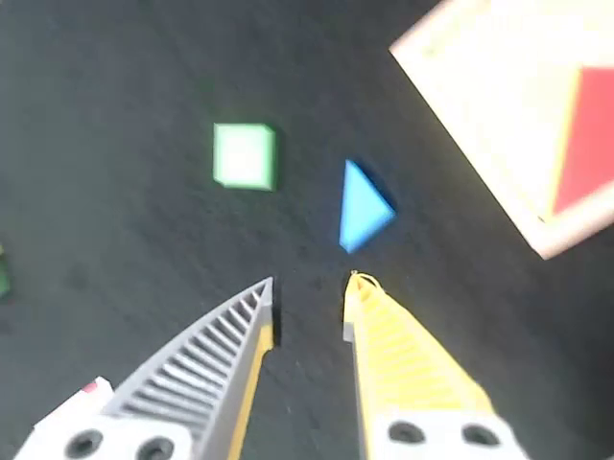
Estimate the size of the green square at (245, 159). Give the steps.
Real span ~ 4.1 cm
Edge pixels: (245, 124), (245, 188)
Apparent span = 188 - 124 = 64 px
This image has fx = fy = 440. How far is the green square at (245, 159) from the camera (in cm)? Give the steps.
Depth = focal length * real span / apparent span = 440 * 4.1 / 64 = 28.2 cm
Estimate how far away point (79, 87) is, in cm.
34.7
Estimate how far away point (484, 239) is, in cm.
22.1
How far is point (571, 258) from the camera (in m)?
0.205
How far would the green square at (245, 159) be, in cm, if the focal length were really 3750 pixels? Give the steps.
Depth = focal length * real span / apparent span = 3750 * 4.1 / 64 = 240.2 cm
